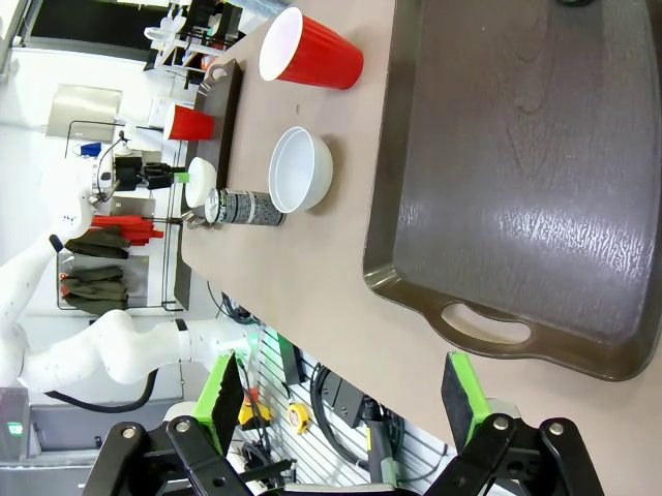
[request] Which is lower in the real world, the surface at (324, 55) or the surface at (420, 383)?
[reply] The surface at (420, 383)
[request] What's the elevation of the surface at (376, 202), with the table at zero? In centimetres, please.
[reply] 2.5 centimeters
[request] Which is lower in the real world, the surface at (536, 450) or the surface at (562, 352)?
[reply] The surface at (562, 352)
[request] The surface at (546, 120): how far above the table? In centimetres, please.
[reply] 0.0 centimeters
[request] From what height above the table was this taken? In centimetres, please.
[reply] 29.1 centimeters
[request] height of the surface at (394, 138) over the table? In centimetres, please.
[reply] 1.6 centimeters
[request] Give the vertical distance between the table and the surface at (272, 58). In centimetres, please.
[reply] 10.0 centimeters
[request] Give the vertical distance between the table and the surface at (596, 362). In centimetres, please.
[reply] 1.6 centimeters
